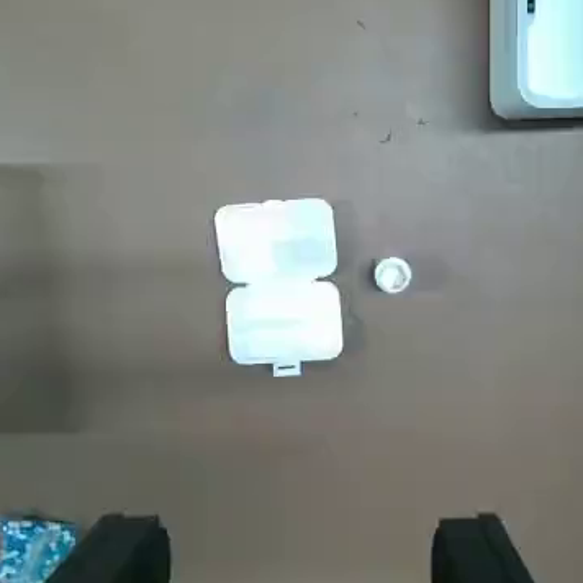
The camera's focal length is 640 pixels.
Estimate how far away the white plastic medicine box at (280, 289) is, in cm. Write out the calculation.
Actual span ≈ 16.3 cm
Edges: (272, 203), (289, 375)
Span in the image = √((289 − 272)² + (375 − 203)²) = 173 px
Depth = focal length × actual span ÷ span in the image = 640 × 16.3 ÷ 173 = 60.3 cm
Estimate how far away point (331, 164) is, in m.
0.599
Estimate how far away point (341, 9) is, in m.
0.568
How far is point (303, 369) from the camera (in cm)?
64.3
